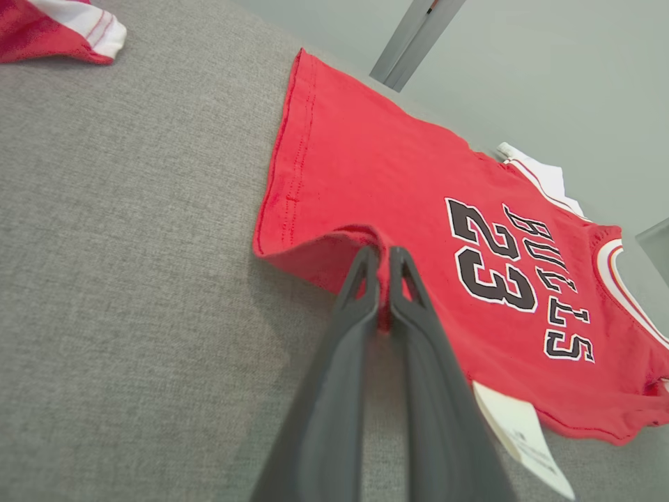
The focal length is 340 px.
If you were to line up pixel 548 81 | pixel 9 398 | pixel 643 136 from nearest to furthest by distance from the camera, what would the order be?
pixel 9 398
pixel 548 81
pixel 643 136

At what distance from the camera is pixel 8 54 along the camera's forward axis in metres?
0.168

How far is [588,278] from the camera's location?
31.9cm

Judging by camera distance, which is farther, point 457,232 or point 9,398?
point 457,232

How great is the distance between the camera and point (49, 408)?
121mm

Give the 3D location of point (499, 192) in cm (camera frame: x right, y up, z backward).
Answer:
(16.9, 6.1, -33.3)

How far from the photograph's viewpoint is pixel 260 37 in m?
0.298

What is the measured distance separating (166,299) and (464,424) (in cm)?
13.2

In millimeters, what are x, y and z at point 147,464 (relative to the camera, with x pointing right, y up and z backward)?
(-65, -75, -126)

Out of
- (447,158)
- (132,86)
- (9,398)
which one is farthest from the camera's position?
(447,158)

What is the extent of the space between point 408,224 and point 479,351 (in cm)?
9.8

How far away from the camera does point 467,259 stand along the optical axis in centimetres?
24.9

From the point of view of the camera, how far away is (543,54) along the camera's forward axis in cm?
59.0

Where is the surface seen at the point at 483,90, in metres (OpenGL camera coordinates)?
(0.306, 0.330, -0.659)

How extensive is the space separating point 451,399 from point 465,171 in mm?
303

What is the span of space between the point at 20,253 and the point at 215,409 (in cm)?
9.5

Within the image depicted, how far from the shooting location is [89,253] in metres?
0.147

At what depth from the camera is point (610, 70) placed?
23.58 inches

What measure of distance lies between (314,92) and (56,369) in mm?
241

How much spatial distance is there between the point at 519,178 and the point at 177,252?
359 millimetres

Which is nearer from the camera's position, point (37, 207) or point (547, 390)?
point (37, 207)

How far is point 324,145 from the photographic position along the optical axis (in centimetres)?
24.4

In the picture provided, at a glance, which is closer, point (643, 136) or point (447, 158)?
point (447, 158)
